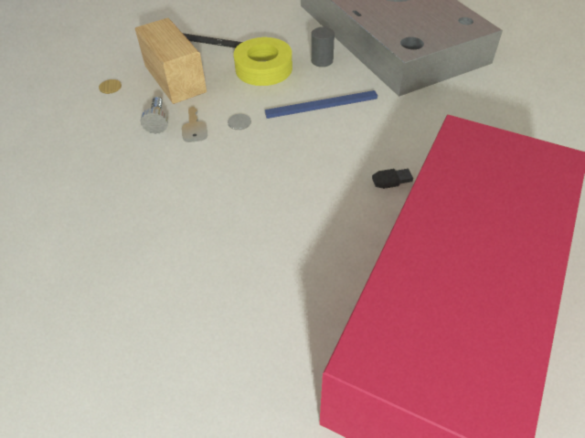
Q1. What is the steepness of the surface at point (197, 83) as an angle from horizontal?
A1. 90 deg.

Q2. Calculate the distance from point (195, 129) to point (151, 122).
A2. 3.9 centimetres.

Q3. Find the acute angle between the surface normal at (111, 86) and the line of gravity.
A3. 1 deg.

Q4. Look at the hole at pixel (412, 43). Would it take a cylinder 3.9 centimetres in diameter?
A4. No.

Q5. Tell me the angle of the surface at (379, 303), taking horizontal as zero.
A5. 0 deg.

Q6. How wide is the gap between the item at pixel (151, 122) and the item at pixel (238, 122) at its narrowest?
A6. 5.4 centimetres.

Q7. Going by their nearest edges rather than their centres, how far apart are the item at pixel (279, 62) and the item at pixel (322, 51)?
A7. 2.1 centimetres.

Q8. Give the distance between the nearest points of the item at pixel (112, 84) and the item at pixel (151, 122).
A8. 5.6 centimetres.

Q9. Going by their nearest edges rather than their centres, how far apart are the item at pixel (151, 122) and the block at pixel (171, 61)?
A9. 1.0 centimetres.

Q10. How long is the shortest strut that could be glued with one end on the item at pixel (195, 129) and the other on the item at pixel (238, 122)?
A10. 2.0 centimetres.

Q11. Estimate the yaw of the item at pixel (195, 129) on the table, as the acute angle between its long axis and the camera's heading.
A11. 8 deg.

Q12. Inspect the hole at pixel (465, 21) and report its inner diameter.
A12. 1.5 centimetres.

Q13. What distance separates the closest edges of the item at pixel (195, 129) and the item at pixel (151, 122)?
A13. 1.3 centimetres.

